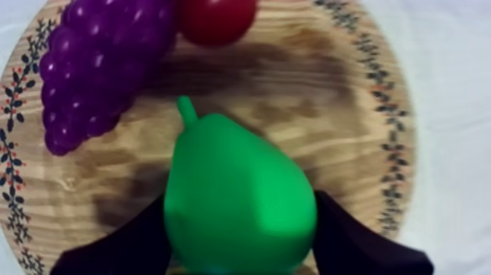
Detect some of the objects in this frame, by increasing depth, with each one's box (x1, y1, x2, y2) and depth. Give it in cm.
purple toy grapes: [39, 0, 176, 156], 11.5 cm
red toy fruit: [178, 0, 257, 47], 13.5 cm
round wooden plate: [0, 0, 414, 274], 18.0 cm

